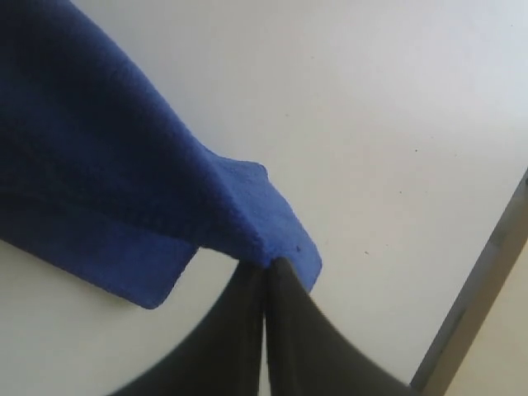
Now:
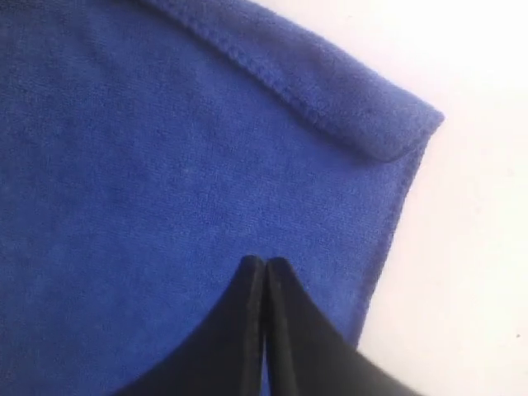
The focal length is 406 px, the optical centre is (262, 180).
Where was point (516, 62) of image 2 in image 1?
[440, 38]
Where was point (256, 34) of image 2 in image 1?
out of view
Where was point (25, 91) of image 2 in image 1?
out of view
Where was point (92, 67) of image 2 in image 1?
out of view
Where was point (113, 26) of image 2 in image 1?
out of view
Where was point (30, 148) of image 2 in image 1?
out of view
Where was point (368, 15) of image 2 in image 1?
out of view
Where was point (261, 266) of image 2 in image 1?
on the gripper
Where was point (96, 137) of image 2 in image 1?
out of view
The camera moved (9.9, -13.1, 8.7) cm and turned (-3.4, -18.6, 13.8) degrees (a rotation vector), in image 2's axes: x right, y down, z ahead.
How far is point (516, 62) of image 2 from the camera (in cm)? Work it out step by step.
Match in image 1: (440, 38)
Lens distortion: small
Without the rotation = (440, 38) rotated by (3.4, 18.6, -13.8) degrees = (581, -92)
Shift in y = -92 - 62 = -154 px
Pixels from centre = -92 - 180 = -272 px
Depth = (focal length × move down - pixels from centre × move ahead) / shift = (406 × (-13.1) - (-272) × 8.7) / (-154) = (-5318.6 - (-2366.4)) / (-154) = -2952.2 / (-154) = 19.2 cm
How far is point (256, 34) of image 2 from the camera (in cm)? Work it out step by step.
Match in image 1: out of view, so can't triangulate
Depth ≈ 18.4 cm
